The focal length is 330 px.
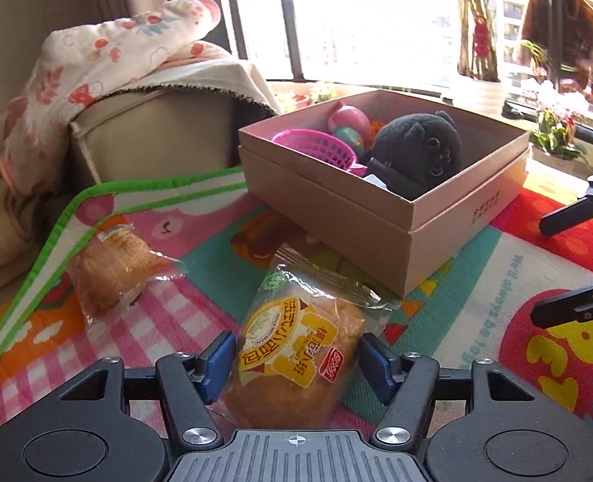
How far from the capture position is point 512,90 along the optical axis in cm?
157.9

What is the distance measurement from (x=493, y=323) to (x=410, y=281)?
60 mm

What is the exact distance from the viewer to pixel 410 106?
0.343 metres

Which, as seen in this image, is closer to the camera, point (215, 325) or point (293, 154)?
point (215, 325)

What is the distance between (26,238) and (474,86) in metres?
1.721

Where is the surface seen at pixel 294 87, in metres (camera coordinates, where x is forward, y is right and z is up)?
(2.585, -0.015, 1.302)

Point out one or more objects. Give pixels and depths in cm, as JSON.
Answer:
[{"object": "pink basket", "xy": [317, 147], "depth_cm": 31.3}, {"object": "sofa armrest", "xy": [154, 133], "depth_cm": 32.9}, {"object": "black plush", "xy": [423, 147], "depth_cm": 24.0}, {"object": "box", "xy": [449, 204], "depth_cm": 18.0}, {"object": "floral blanket", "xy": [119, 59], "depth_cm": 33.5}, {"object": "wrapped bread packet", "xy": [295, 349], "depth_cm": 12.5}]

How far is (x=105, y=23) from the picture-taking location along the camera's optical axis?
342 mm

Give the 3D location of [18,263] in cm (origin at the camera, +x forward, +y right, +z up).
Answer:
(38.1, -44.0, -2.7)

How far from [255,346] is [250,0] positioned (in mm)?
3244

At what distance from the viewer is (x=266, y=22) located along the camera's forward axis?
2.492 metres

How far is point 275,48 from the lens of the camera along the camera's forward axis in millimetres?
2620

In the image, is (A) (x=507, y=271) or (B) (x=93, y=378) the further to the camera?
(A) (x=507, y=271)

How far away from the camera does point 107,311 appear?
21.9 centimetres

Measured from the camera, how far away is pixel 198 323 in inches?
7.99

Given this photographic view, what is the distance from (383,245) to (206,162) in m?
0.279

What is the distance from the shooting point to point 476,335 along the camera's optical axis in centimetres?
16.6

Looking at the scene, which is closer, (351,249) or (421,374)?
(421,374)
